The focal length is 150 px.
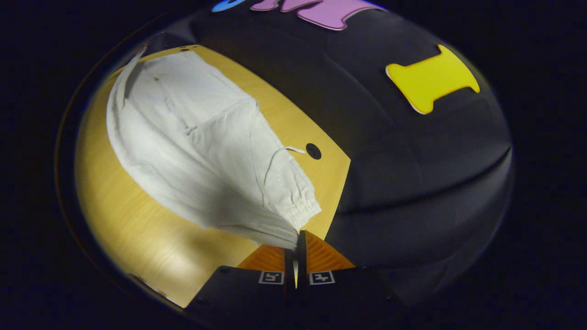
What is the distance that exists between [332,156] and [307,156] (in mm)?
108

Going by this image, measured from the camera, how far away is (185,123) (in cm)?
19.6

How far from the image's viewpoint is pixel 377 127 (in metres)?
0.33

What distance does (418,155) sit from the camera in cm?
30.2

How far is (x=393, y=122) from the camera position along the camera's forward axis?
0.959ft

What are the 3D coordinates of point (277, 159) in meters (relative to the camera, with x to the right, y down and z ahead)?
(-0.035, -0.022, 0.296)

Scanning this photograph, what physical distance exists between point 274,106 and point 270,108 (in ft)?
0.09

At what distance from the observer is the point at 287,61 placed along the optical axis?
30.4 centimetres

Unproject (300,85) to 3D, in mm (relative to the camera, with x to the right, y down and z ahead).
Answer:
(16, -270, 360)

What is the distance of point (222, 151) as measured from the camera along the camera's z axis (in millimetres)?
231

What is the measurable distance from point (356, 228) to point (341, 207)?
0.12 meters

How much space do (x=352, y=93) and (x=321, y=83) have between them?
3.49 inches

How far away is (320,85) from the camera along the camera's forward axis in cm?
32.7

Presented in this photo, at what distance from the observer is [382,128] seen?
324mm

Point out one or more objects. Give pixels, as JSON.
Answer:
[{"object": "table", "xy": [137, 220]}]

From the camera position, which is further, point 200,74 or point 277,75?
point 277,75

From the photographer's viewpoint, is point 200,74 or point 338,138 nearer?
point 200,74

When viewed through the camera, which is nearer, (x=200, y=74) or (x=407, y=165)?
(x=200, y=74)
